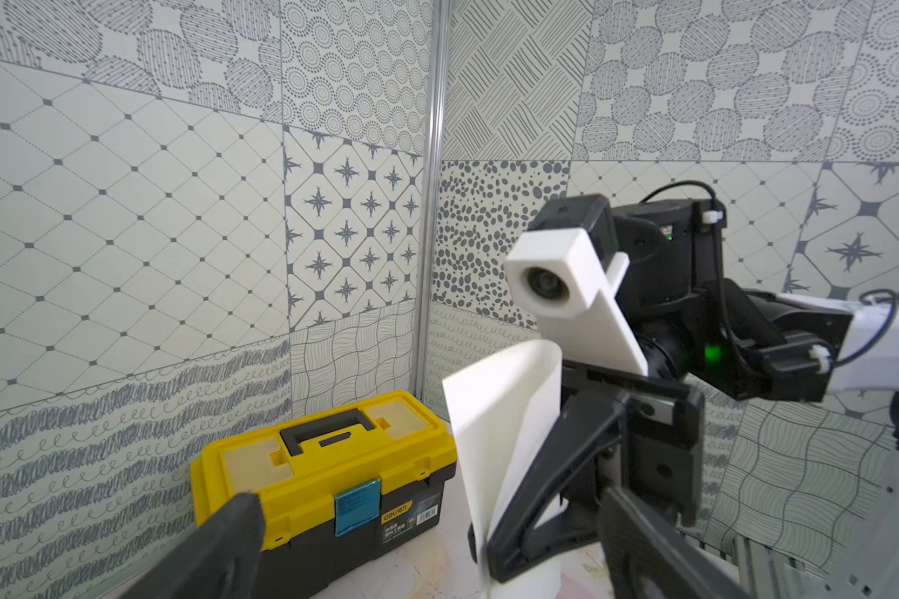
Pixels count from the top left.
The picture puts the yellow toolbox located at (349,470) at a depth of 48 centimetres.
To reach the yellow toolbox, the hand has to go left.
